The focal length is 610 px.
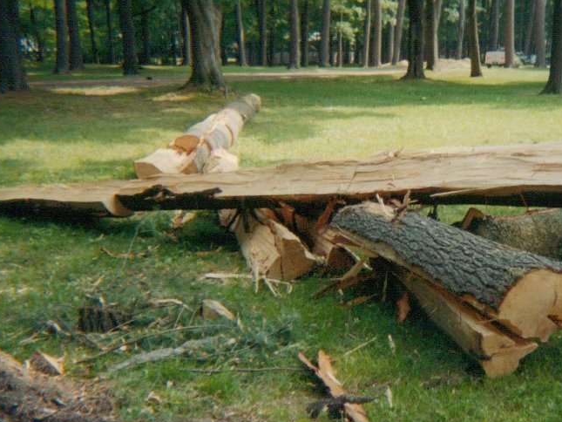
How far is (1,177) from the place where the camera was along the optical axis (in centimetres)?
837

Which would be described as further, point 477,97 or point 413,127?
point 477,97

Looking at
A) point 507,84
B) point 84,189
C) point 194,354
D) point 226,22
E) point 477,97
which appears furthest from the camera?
point 226,22

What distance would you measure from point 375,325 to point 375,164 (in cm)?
175

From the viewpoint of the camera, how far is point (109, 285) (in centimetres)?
471

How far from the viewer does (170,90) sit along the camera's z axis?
1953 centimetres

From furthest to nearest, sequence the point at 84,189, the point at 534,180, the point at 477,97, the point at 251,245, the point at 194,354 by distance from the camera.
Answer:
1. the point at 477,97
2. the point at 84,189
3. the point at 251,245
4. the point at 534,180
5. the point at 194,354

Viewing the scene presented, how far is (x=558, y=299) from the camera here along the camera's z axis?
3.26 metres

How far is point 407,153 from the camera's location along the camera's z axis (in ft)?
18.8

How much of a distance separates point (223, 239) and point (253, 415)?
9.84ft

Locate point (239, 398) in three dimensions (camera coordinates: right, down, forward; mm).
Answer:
(-220, 987, 3169)

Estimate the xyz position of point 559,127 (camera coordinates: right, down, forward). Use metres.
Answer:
(5.33, -1.59, 11.49)

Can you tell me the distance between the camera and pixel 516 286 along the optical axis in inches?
124

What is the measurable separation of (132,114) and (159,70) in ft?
67.6

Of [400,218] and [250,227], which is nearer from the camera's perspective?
[400,218]

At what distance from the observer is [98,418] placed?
2763mm

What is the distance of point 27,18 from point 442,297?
2195 inches

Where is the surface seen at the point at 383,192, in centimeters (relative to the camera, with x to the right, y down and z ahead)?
(81, -15, 476)

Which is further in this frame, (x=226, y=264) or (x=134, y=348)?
(x=226, y=264)

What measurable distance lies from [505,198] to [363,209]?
1.18 meters

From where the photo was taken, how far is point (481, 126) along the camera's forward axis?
12.2 meters

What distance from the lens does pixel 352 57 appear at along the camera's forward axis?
70983 mm

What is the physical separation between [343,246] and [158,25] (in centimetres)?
4561
